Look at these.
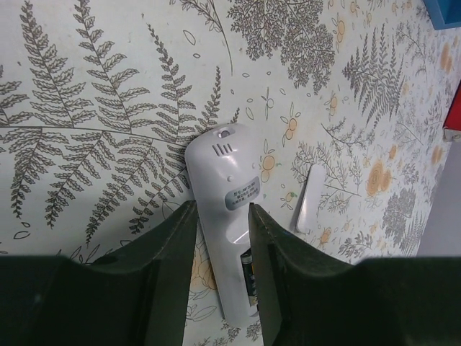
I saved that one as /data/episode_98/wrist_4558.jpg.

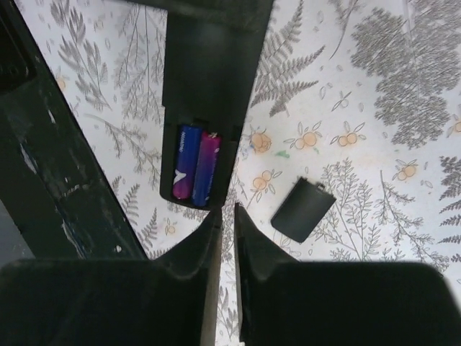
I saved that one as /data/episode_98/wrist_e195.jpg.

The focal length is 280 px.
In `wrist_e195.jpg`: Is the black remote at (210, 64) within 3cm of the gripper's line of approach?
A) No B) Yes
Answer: A
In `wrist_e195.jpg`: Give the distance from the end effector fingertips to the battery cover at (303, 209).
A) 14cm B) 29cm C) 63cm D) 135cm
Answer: A
